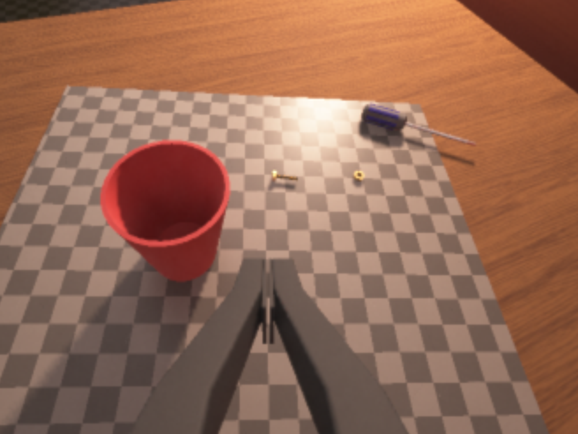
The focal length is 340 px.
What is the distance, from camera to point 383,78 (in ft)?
1.478

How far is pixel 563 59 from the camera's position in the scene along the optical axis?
53.8cm

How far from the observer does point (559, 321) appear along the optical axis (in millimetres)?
320

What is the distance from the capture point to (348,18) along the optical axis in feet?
1.683

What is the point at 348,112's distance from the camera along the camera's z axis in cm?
40.7

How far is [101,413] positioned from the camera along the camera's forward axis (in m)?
0.234

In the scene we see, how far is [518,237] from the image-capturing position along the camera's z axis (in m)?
0.356

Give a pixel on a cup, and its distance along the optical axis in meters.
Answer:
[168, 205], 0.277 meters

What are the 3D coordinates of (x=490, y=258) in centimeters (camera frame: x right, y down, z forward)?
(18.6, 3.5, 34.0)

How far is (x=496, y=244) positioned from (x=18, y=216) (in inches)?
17.46

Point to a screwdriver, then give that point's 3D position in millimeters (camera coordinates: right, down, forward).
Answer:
(397,120), at (120, -112, 385)

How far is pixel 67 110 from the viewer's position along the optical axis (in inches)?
13.68

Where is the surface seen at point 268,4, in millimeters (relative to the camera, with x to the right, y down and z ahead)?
(-35, -340, 505)
